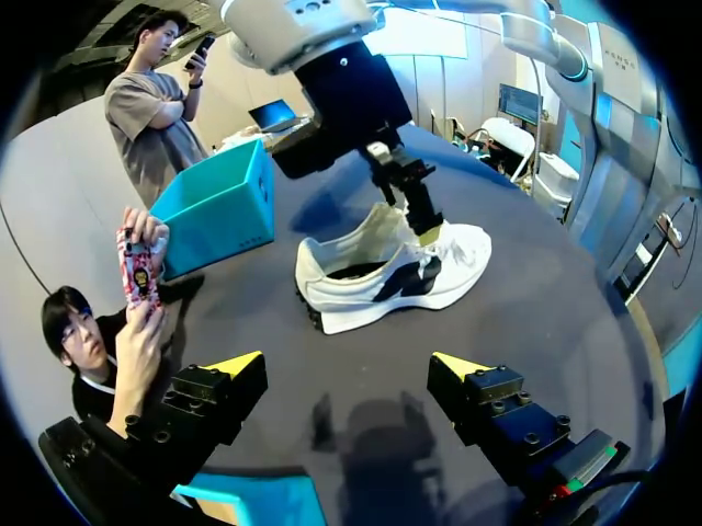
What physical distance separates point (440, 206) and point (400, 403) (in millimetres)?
389

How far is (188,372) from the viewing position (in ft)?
0.220

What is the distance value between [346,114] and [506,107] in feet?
9.276

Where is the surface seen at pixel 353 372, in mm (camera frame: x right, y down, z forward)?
(6, 126, 263)

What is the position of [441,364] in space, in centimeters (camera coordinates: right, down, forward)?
(4.2, 4.4, 9.3)

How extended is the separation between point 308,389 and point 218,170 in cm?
69.6

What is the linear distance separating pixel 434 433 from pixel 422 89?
2.475m

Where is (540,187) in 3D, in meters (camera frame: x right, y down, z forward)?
(1.758, -0.741, 1.497)

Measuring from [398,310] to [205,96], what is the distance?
8.876 feet

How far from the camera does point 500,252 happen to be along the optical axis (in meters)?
0.349

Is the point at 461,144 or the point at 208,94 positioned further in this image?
the point at 208,94

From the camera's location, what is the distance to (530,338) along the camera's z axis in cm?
24.2

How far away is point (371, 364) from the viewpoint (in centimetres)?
26.6

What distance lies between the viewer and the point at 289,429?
0.723ft

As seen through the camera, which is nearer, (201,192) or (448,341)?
(448,341)

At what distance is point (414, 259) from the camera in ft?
0.826

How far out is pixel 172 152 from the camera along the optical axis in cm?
58.1

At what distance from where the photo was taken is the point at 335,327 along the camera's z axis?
294 millimetres

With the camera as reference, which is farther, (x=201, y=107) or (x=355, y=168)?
(x=201, y=107)

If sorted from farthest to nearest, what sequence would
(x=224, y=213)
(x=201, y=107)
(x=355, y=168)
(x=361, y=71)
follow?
(x=201, y=107), (x=355, y=168), (x=224, y=213), (x=361, y=71)

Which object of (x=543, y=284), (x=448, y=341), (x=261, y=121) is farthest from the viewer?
(x=261, y=121)

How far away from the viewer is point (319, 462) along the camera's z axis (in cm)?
18.9

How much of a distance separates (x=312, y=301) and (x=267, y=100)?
7.781ft
